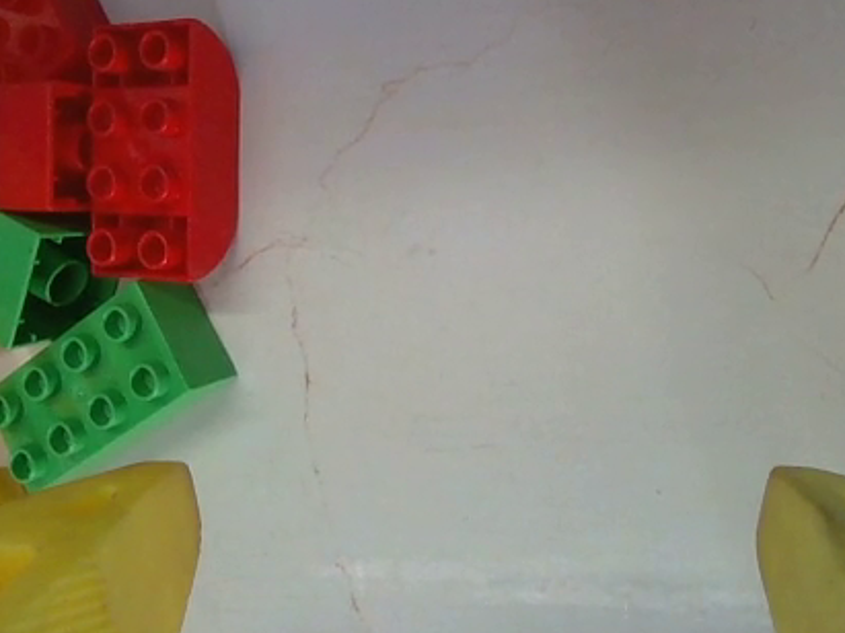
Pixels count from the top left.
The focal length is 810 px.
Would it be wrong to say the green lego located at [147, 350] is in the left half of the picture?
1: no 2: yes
1
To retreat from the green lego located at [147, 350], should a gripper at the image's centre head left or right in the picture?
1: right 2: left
1
